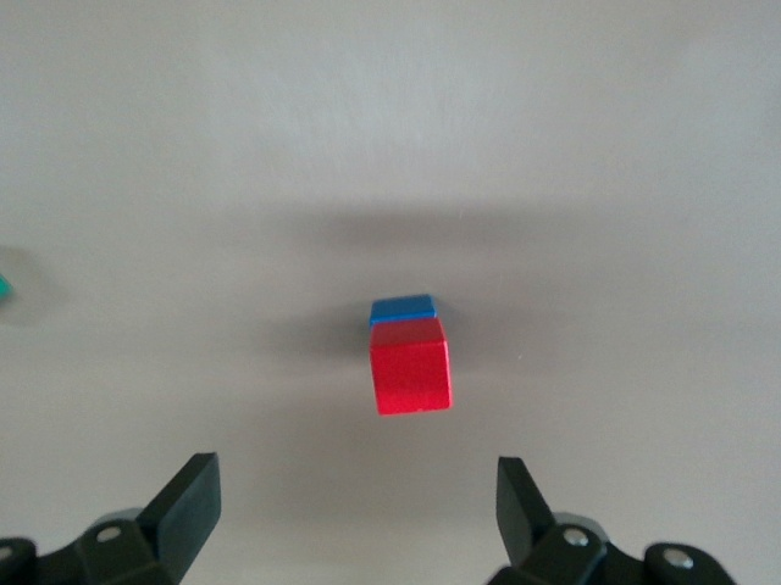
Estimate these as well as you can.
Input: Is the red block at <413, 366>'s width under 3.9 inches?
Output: Yes.
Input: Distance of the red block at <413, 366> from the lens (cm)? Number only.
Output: 29.6
